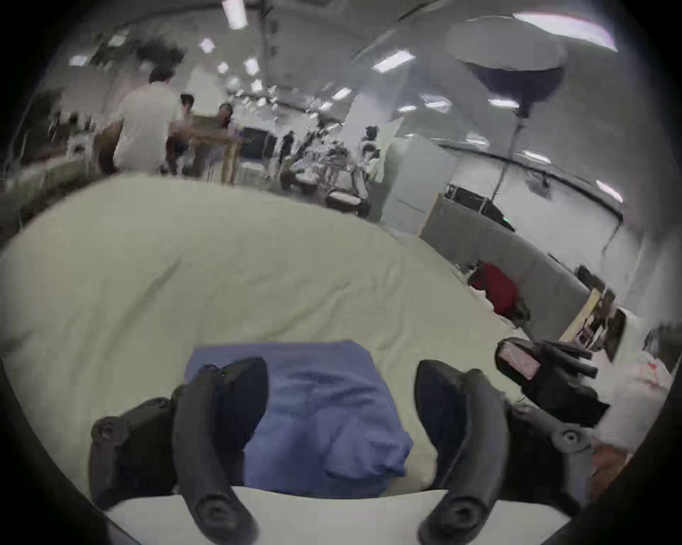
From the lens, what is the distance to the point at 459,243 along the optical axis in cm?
105.9

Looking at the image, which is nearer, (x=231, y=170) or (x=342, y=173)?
(x=231, y=170)

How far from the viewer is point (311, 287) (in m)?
0.401

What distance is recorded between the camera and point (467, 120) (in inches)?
210.52

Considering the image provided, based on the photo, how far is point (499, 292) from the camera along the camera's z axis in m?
0.717

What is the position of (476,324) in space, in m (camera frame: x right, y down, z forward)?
(0.438, 0.166, 0.551)

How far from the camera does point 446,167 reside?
2894 mm

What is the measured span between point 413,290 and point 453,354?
23.9cm

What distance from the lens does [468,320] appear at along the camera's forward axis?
54.8 cm

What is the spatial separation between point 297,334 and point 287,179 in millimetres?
3609

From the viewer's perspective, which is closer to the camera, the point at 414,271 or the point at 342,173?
the point at 414,271

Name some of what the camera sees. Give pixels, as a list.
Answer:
- shirt (325,413)

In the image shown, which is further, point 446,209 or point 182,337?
point 446,209

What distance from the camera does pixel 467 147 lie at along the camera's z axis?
593.8cm

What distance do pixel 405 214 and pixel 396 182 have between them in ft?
1.922

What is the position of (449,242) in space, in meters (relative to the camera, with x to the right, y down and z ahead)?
(0.667, -0.188, 1.133)

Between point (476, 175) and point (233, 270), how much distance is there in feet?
26.392

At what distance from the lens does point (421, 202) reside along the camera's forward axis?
3.207 meters
